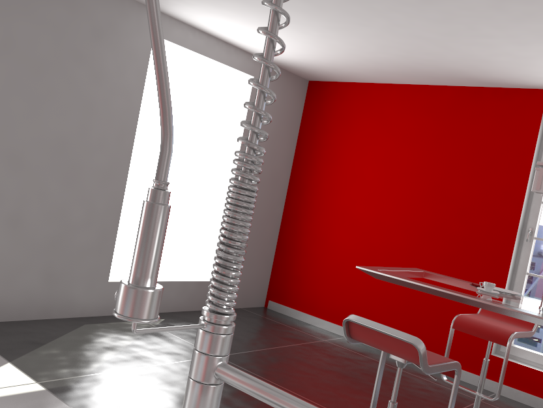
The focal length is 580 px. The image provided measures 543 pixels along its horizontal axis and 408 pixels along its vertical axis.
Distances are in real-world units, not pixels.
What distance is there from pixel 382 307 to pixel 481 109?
206 cm

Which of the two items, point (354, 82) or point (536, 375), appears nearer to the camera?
point (536, 375)

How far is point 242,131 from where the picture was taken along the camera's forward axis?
5830 mm

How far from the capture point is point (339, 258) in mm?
6030

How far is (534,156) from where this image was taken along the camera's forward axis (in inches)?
196

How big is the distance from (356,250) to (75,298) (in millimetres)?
2790

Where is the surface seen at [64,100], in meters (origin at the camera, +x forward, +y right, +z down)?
(4.28, -1.54, -0.77)

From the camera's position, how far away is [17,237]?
13.7ft

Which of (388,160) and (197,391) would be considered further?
(388,160)

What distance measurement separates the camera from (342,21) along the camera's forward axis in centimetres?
415

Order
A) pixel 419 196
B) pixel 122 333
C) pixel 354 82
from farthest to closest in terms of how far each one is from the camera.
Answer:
1. pixel 354 82
2. pixel 419 196
3. pixel 122 333

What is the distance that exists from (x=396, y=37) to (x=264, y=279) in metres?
3.18

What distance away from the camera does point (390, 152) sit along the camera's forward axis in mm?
5792

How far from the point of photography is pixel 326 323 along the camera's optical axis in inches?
237

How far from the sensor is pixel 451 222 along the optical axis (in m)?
5.34

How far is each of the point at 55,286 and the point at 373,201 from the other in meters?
3.12

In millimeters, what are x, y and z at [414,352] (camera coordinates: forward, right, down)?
(2397, 591, 610)

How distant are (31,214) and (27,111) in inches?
29.4

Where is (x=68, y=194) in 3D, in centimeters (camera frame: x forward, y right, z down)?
(442, -157, -8)

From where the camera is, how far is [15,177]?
408 centimetres

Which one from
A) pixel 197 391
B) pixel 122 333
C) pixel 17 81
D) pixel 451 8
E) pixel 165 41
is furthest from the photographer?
pixel 165 41

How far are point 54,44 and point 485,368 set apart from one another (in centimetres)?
376

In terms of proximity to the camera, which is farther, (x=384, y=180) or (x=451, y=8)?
(x=384, y=180)
